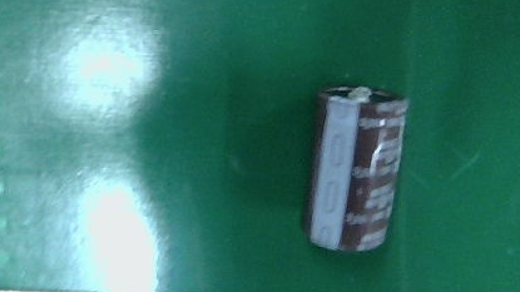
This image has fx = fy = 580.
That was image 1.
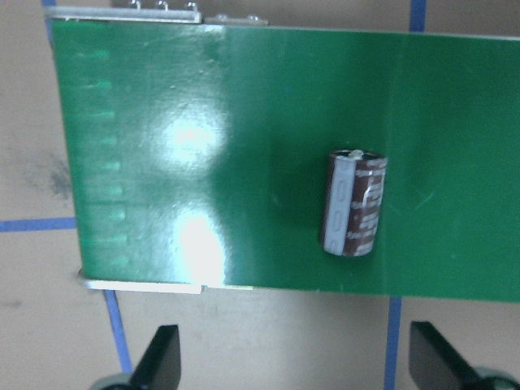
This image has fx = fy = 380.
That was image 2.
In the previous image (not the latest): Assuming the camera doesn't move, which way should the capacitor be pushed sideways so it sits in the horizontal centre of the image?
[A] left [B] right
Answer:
[A] left
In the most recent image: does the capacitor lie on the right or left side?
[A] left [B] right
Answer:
[B] right
